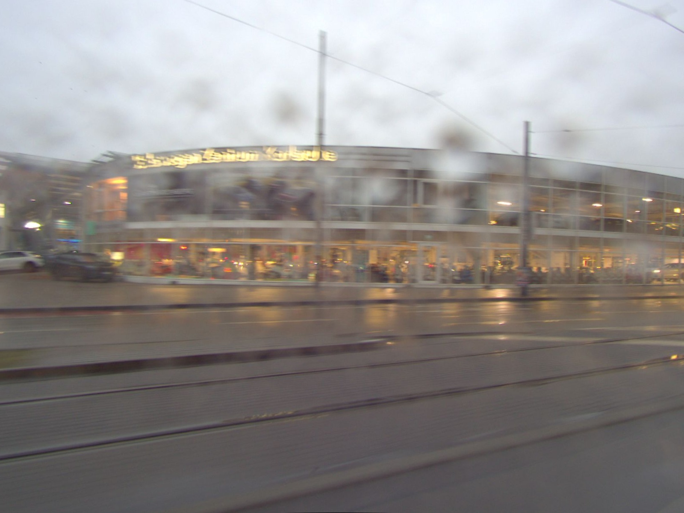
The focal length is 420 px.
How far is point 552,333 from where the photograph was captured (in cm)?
847

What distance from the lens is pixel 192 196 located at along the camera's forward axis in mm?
23270

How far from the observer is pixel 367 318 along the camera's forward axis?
2202cm

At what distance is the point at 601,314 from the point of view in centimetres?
1170

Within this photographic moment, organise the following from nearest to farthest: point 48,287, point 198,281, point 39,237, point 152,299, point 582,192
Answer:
point 152,299 → point 48,287 → point 198,281 → point 582,192 → point 39,237

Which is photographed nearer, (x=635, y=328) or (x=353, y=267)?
(x=635, y=328)

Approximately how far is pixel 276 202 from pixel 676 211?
27261mm

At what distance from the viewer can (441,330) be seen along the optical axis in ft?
28.1

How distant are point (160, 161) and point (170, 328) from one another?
17883 millimetres

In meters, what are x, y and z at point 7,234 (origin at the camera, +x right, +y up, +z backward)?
(-27.20, 1.75, -34.10)

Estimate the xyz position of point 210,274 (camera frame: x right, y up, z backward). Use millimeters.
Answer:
(-7687, -990, -24584)

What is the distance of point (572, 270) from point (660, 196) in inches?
372

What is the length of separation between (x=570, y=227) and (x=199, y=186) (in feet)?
70.3

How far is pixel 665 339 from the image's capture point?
7.95 meters

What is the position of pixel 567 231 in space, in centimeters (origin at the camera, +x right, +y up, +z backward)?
(1324, 139, -2472)

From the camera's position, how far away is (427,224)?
73.9 feet

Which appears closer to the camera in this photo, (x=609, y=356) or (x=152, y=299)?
(x=609, y=356)

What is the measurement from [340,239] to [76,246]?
2072cm

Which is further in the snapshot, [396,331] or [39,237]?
[39,237]

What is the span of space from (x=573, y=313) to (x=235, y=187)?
56.0 ft

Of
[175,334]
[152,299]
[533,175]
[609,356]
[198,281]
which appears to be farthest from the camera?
[533,175]

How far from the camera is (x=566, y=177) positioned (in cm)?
2476

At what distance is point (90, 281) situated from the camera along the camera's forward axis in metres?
22.5
